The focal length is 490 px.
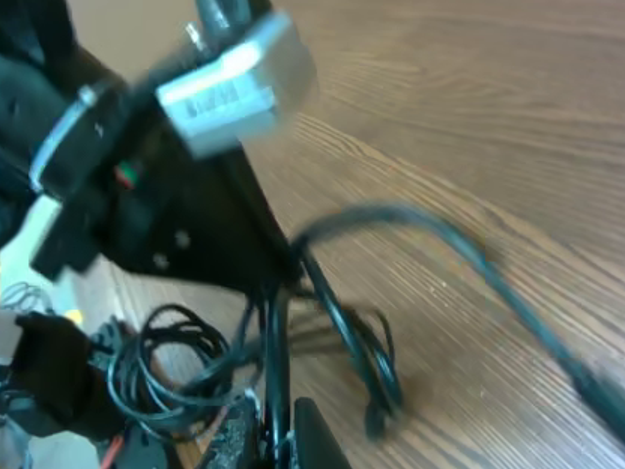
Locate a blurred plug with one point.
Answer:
[618, 409]

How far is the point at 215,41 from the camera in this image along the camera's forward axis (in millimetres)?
148

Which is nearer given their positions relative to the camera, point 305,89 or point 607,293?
point 305,89

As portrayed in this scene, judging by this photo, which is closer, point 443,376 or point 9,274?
point 443,376

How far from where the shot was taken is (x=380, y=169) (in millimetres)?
536

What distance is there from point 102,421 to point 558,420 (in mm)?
374

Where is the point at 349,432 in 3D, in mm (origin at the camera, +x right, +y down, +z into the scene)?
(29, 155, 382)

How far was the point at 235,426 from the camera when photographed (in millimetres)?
76

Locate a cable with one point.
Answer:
(269, 347)

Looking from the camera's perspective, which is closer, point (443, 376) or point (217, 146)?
point (217, 146)

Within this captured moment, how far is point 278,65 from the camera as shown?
14.7cm

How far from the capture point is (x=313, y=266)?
237mm

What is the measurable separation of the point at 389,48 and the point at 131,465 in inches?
22.79

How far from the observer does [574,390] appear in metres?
0.32

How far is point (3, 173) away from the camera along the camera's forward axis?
9.737ft

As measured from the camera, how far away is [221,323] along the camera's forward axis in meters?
0.52

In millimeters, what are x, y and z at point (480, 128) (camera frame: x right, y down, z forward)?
(167, -106, 498)

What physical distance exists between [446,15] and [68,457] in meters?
1.66

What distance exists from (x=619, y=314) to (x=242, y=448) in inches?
13.61
